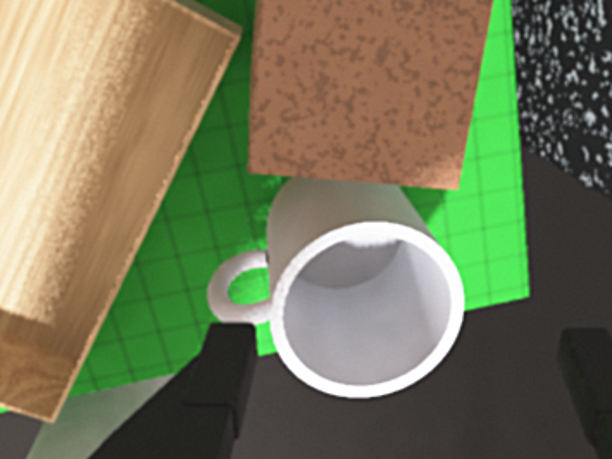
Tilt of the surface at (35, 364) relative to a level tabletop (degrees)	90 degrees
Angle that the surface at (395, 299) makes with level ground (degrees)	90 degrees
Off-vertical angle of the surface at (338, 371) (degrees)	0 degrees
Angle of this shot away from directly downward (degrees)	22 degrees
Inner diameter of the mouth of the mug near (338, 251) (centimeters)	7.7cm
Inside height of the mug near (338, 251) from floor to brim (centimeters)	10.2cm
